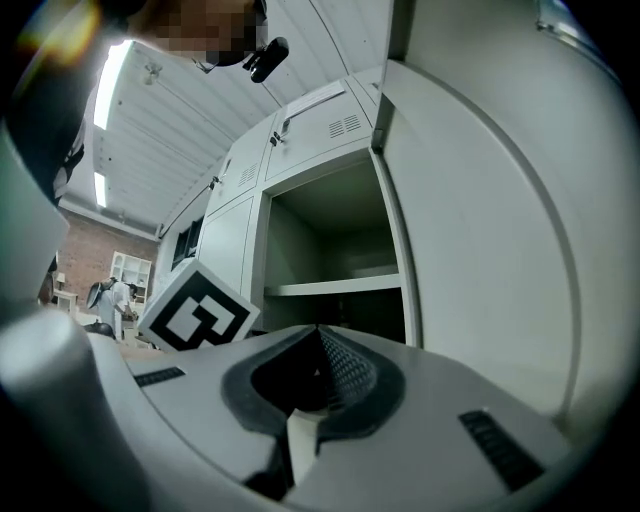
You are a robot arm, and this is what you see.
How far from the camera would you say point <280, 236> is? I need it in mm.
Around 370 mm.
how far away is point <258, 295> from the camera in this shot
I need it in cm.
That's 26.5 cm.
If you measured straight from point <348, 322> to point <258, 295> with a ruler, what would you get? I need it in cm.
The distance is about 36.2 cm.
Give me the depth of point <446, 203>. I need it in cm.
Estimated at 9.4 cm.
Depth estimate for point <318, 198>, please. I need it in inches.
Approximately 14.4 in.
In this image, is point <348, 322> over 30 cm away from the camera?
yes
